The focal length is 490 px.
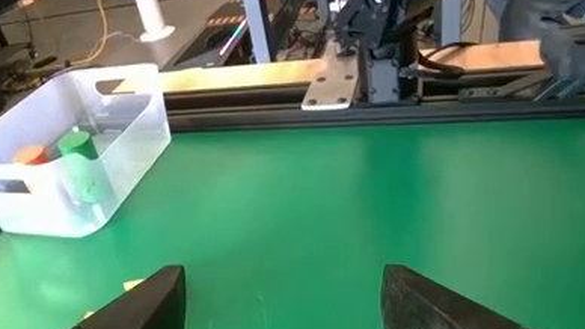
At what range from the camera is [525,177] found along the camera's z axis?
38.6 cm

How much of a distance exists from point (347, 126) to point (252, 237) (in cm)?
17.2

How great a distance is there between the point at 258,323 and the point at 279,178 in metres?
0.159

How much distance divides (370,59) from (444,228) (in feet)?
0.608

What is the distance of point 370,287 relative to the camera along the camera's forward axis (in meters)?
0.316

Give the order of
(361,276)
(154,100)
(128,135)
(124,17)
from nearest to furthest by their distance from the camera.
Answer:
(361,276)
(128,135)
(154,100)
(124,17)

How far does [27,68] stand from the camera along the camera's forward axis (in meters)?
3.540

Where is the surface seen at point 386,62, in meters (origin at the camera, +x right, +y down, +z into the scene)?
(0.084, -0.091, 0.463)

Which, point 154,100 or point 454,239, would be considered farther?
point 154,100

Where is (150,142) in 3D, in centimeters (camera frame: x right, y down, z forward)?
(-14.5, -2.2, 48.8)

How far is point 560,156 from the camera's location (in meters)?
0.401

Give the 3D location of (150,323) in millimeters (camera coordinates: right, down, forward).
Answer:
(-22, 25, 73)

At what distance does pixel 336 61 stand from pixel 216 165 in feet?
0.655

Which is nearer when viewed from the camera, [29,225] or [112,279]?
[112,279]

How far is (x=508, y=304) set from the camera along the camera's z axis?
0.291m

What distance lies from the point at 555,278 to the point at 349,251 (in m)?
0.126

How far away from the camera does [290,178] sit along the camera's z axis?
43.3 centimetres

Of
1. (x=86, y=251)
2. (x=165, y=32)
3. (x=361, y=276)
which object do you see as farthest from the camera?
(x=165, y=32)

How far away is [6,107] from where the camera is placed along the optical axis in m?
3.156

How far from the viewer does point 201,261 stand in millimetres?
360

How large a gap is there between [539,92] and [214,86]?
352 millimetres

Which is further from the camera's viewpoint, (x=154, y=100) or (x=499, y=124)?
(x=154, y=100)

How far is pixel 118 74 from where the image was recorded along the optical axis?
519mm
